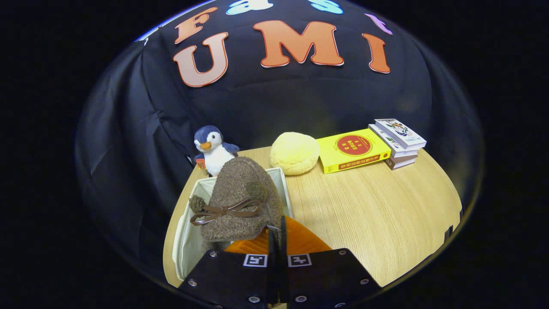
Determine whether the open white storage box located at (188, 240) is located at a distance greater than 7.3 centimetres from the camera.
Yep
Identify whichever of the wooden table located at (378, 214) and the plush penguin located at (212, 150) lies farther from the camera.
The plush penguin
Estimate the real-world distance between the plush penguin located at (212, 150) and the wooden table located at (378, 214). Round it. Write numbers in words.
Fifty-six centimetres
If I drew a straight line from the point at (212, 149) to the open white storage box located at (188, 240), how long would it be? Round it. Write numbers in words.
Thirty-four centimetres
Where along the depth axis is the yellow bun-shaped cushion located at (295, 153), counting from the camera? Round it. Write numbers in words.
Forty-one centimetres
